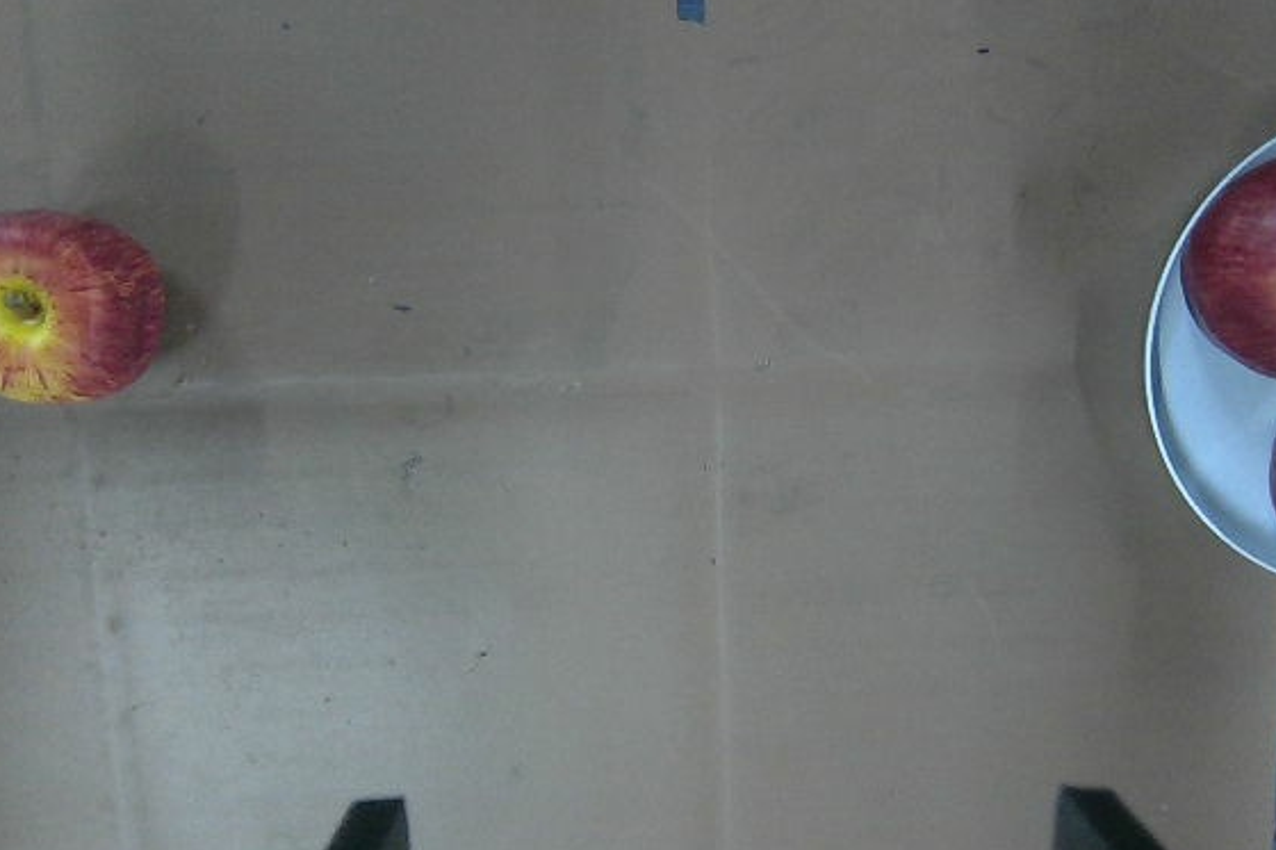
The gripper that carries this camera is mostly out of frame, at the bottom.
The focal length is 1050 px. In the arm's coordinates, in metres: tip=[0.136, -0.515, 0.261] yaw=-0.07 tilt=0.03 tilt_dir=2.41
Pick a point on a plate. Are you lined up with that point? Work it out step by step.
Plate: at (1217, 413)
Where the gripper would land: (694, 534)
Offset right in the picture: about 0.200 m
Offset up in the picture: about 0.046 m
Picture right, in the arm's axes = (cos(yaw), sin(yaw)) = (cos(-0.07), sin(-0.07)) = (0.998, -0.070)
Picture up, in the arm's axes = (-sin(yaw), cos(yaw)) = (0.070, 0.998)
Move = offset right * picture right + offset up * picture up = 0.200 * (0.998, -0.070) + 0.046 * (0.070, 0.998) = (0.203, 0.032) m
New position = tip + move = (0.136, -0.515) + (0.203, 0.032) = (0.339, -0.483) m
Distance to move = sqrt(0.203^2 + 0.032^2) = 0.206 m
Lined up (within 0.02 m)? 0.206 >= 0.02, so no
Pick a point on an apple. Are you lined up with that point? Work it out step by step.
Apple: at (46, 311)
Where the gripper would land: (694, 534)
Offset right in the picture: about -0.213 m
Offset up in the picture: about 0.089 m
Picture right, in the arm's axes = (cos(yaw), sin(yaw)) = (cos(-0.07), sin(-0.07)) = (0.998, -0.070)
Picture up, in the arm's axes = (-sin(yaw), cos(yaw)) = (0.070, 0.998)
Move = offset right * picture right + offset up * picture up = -0.213 * (0.998, -0.070) + 0.089 * (0.070, 0.998) = (-0.206, 0.104) m
New position = tip + move = (0.136, -0.515) + (-0.206, 0.104) = (-0.070, -0.411) m
Distance to move = sqrt((-0.206)^2 + 0.104^2) = 0.231 m
Lined up (within 0.02 m)? 0.231 >= 0.02, so no
